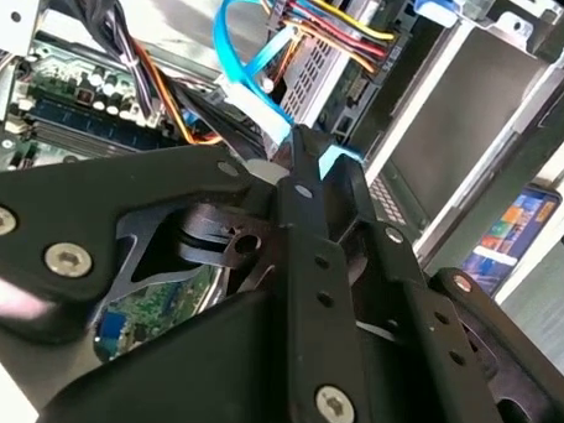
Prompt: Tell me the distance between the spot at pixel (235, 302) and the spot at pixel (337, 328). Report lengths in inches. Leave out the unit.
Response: 0.7

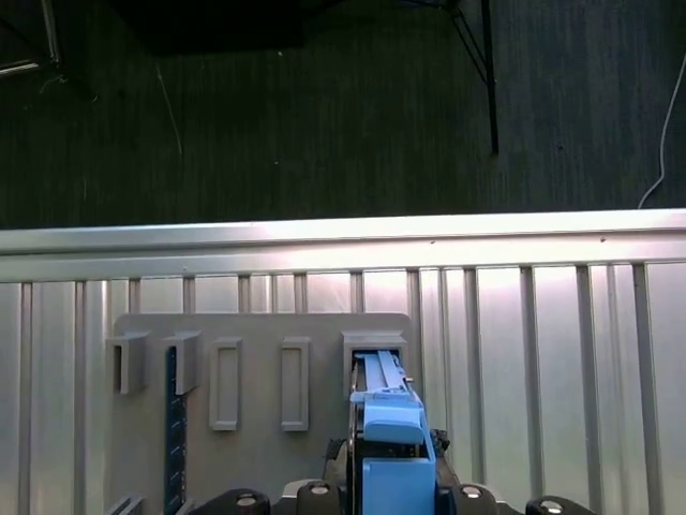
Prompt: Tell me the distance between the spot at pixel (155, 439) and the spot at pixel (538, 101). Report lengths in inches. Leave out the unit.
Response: 44.0

